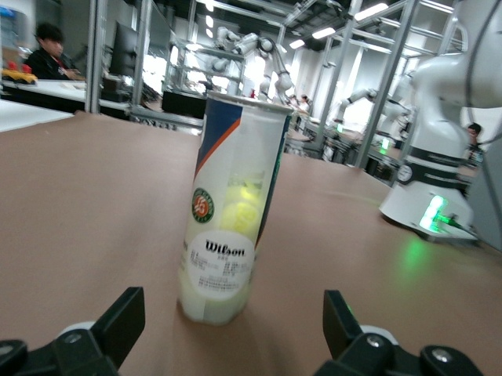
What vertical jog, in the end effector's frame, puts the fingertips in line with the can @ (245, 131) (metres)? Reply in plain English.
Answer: The gripper's vertical error to the can @ (245, 131), expressed in its own frame, is 0.10 metres up.
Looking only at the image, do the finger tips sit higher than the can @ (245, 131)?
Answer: No.
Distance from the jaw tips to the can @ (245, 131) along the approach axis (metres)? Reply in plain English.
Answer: The gripper's remaining advance to be level with the can @ (245, 131) is 0.07 metres.
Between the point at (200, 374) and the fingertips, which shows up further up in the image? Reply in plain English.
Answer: The fingertips are further up in the image.
